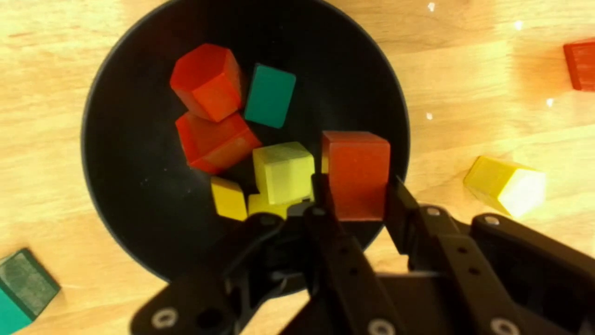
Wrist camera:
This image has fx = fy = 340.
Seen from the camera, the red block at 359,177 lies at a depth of 16 cm.
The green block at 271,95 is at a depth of 20 cm.
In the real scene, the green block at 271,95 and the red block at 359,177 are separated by 8 cm, point to point.
